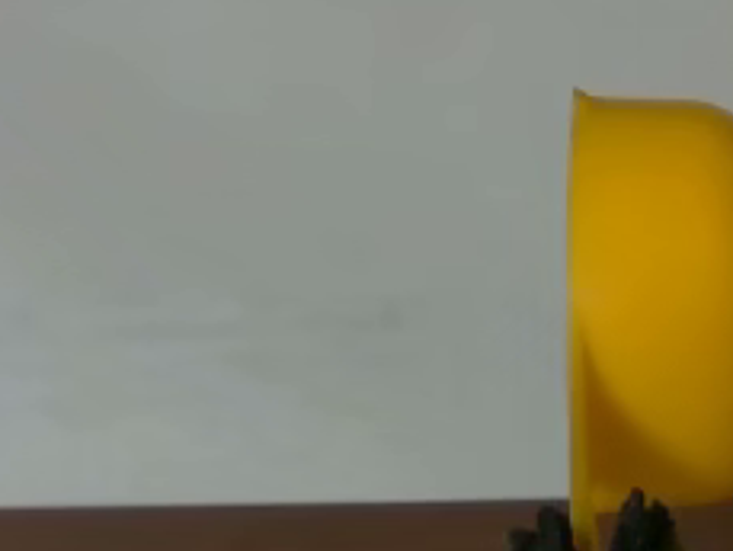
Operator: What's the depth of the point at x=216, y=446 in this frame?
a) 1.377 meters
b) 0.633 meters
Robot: b
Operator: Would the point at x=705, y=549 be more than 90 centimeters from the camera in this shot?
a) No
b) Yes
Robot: a
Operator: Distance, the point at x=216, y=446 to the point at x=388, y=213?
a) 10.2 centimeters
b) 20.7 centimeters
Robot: b
